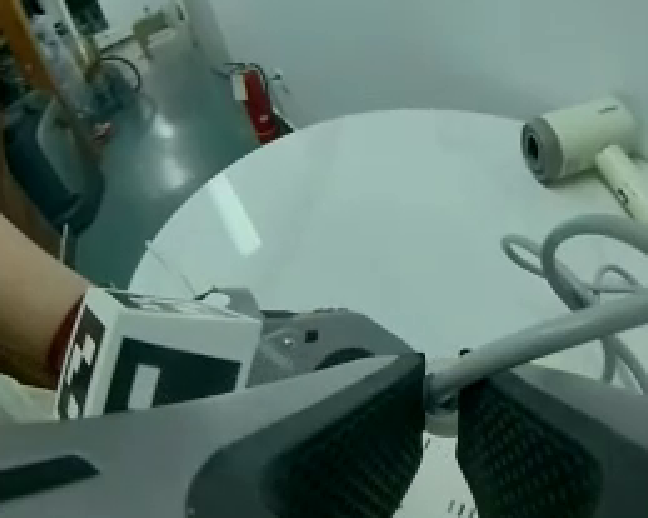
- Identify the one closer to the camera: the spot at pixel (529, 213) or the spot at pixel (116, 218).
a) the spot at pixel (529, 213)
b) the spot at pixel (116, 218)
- a)
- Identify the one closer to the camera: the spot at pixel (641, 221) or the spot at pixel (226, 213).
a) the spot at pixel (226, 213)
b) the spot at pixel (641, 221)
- b)
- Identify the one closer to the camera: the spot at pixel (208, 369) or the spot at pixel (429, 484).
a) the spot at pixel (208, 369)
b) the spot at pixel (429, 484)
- a)
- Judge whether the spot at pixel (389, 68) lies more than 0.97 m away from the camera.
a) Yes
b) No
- b)
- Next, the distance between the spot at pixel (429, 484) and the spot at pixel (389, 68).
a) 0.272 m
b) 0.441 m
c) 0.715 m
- c)
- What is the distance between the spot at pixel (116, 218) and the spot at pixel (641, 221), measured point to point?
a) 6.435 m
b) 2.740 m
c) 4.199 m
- b)
